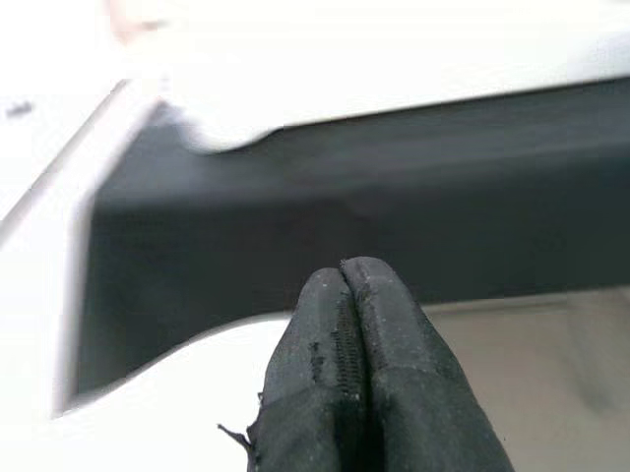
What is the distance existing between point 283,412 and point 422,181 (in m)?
0.225

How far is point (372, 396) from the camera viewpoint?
2.38 inches

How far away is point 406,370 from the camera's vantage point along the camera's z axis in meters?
0.061

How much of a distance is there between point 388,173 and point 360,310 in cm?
21.0

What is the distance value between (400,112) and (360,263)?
0.263 meters

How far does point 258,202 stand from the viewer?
0.875 feet

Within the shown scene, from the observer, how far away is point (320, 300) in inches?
3.00

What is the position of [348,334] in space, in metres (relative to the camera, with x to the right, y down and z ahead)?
(0.005, 0.016, 0.068)

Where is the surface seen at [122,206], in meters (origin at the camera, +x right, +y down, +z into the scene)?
(-0.131, -0.022, 0.268)

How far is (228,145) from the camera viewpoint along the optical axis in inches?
12.56

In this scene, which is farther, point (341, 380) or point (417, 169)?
point (417, 169)

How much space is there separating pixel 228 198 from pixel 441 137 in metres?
0.157

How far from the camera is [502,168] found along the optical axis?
10.27 inches

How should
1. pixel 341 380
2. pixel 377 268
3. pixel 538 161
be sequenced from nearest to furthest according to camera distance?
1. pixel 341 380
2. pixel 377 268
3. pixel 538 161

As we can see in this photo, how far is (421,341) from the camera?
0.066 metres

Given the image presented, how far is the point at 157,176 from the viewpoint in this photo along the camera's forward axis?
289mm

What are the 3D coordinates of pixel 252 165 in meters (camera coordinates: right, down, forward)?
(-0.049, -0.053, 0.292)

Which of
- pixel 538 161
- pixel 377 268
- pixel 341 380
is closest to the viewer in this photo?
pixel 341 380

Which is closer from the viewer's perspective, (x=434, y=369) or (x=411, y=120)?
(x=434, y=369)

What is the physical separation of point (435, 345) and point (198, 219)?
22.5 centimetres

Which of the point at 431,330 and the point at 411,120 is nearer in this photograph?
the point at 431,330

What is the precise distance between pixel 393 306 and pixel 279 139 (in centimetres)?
26.4

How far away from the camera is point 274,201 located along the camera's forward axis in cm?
26.6
